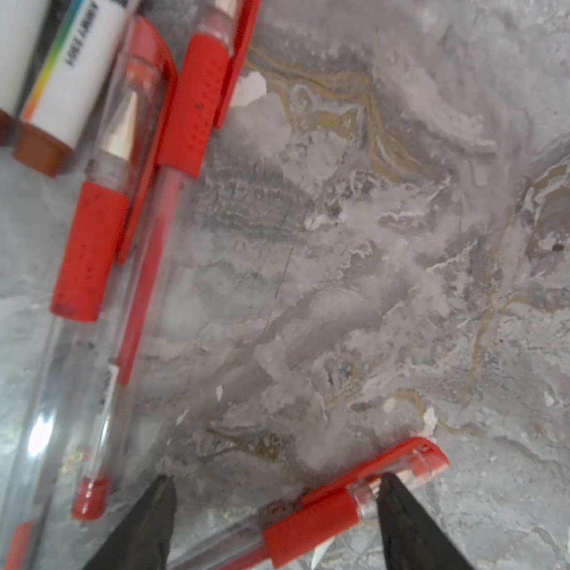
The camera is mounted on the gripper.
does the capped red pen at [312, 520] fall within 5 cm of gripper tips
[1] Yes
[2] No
1

